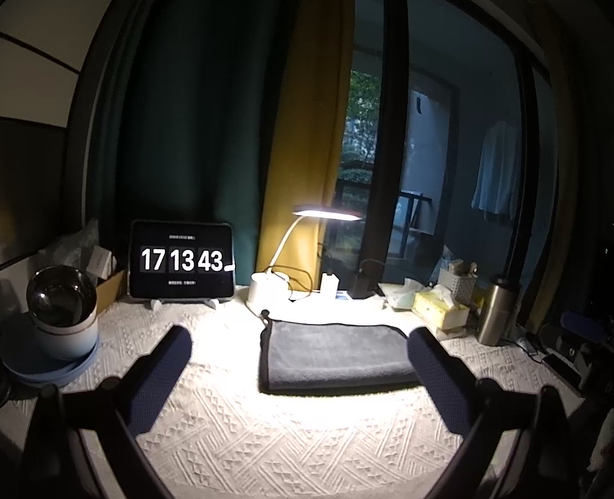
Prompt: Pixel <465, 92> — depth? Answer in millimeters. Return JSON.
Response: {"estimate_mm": 1744}

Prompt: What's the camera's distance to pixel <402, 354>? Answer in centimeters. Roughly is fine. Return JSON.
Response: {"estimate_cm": 44}

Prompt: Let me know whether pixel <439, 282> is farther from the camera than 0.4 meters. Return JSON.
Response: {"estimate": true}

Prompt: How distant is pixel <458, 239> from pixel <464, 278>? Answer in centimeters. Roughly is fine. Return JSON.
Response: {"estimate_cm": 175}

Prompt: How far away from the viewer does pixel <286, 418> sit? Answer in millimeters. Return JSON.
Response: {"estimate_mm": 284}

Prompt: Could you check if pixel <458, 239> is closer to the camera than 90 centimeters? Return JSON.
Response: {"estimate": false}

